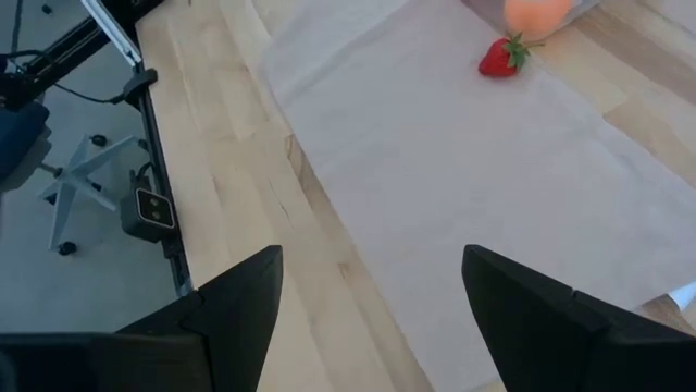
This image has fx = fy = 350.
Q: How far is it from the fingertips to the red strawberry near x=504, y=60? Give it in centimeters.
A: 28.5
Q: How far is it from the fingertips to the orange ball near x=535, y=16? Give it in centimeters.
A: 30.4
